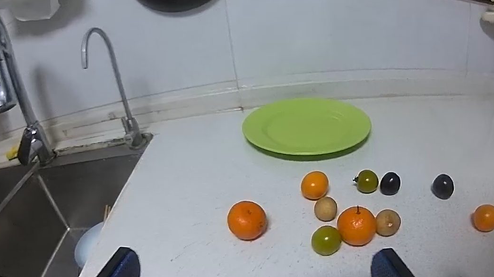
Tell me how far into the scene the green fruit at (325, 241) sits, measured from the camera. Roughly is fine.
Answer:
About 26 cm.
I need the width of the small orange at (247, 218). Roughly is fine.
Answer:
About 4 cm.
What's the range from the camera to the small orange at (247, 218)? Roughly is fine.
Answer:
About 29 cm.
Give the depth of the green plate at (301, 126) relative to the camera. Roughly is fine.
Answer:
About 50 cm.
